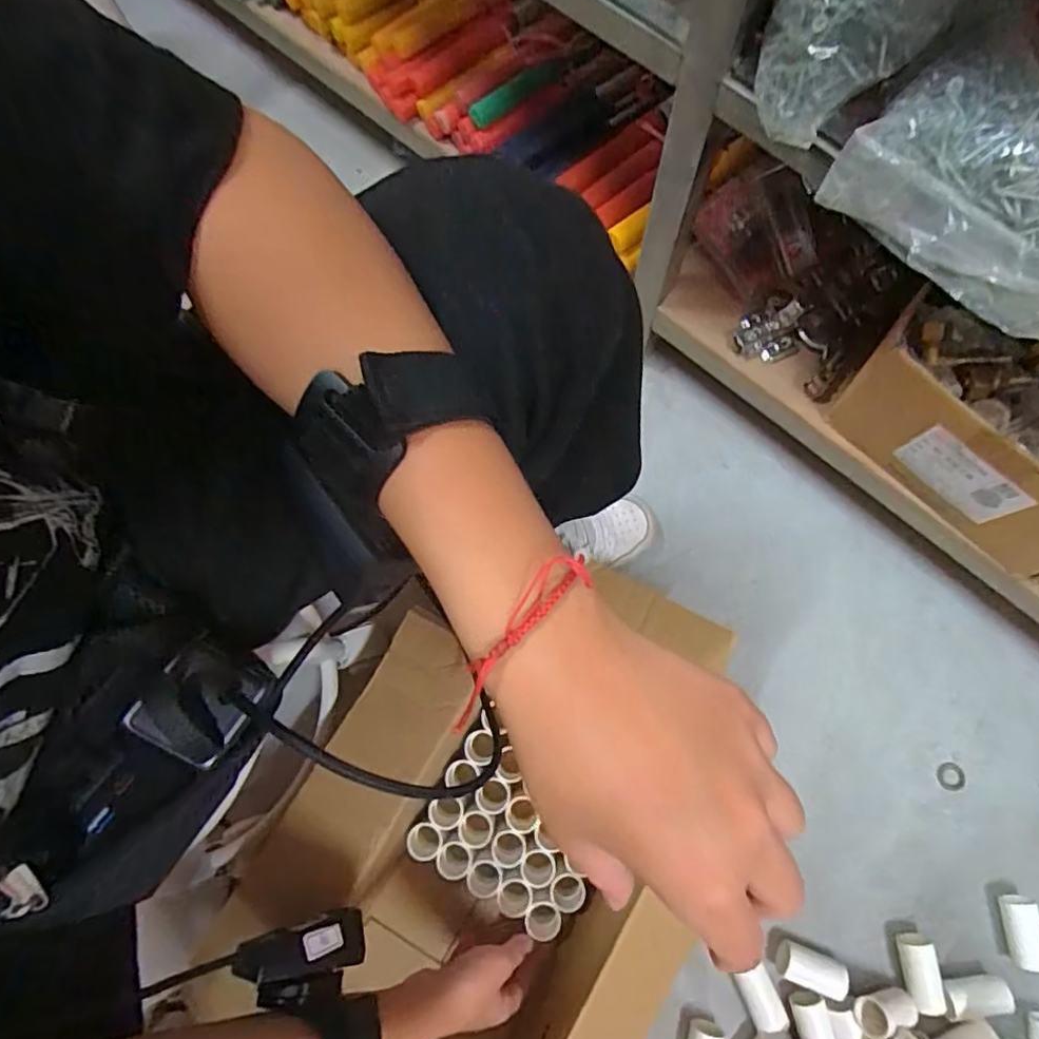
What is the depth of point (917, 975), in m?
0.540
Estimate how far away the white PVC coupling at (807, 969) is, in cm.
54.9
